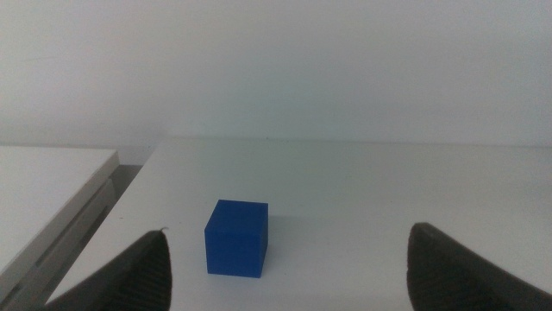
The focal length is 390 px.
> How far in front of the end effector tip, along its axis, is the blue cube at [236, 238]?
around 19.2cm
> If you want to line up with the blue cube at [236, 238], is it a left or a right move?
left
